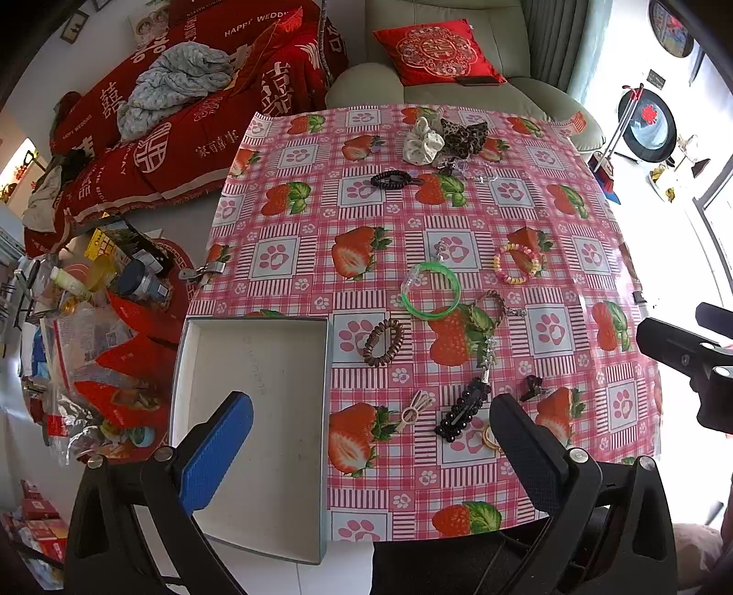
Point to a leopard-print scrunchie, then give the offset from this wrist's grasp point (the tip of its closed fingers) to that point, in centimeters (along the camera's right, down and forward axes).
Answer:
(462, 135), offset (17.2, -36.3, 29.7)

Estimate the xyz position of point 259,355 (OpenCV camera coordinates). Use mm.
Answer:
(-141, 54, 339)

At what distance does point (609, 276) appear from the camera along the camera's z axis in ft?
1.123

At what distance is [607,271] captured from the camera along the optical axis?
0.346 m

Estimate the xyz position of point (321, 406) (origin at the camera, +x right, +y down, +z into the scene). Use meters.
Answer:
(-0.056, 0.109, 0.313)

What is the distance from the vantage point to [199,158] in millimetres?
965

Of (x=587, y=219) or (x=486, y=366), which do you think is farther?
(x=587, y=219)

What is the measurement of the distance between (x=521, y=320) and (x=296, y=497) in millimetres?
357

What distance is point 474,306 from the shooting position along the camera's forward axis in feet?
1.127

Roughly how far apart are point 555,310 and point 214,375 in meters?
0.477

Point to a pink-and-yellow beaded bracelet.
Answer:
[518,263]

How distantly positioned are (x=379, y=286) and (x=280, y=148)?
39.4cm

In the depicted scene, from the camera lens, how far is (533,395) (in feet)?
0.947

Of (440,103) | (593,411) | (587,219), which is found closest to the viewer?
(593,411)

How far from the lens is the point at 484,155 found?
45.1cm

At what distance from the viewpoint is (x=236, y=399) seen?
10.2 centimetres

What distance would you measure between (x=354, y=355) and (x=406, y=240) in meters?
0.177

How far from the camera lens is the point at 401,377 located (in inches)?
12.73

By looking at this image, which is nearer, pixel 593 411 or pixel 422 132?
pixel 593 411
